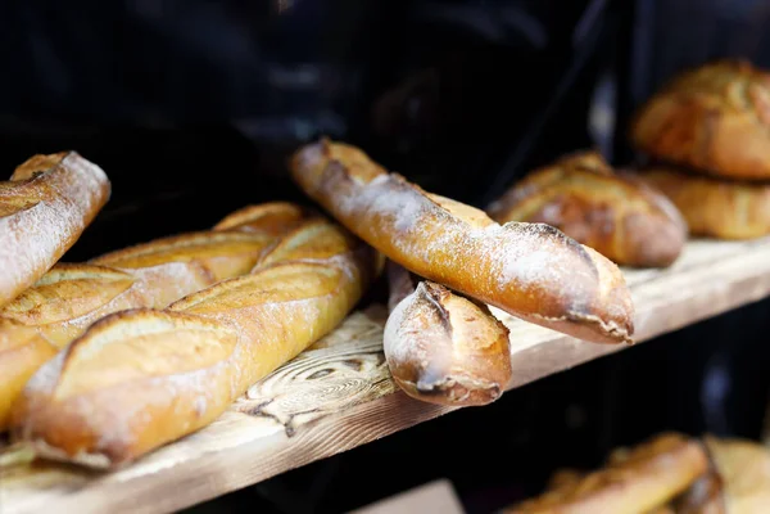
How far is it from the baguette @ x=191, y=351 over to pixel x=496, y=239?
21.9 centimeters.

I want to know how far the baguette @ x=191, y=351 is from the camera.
66.4 centimeters.

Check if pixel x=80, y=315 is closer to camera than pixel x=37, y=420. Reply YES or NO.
NO.

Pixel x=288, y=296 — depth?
76.9 centimeters.

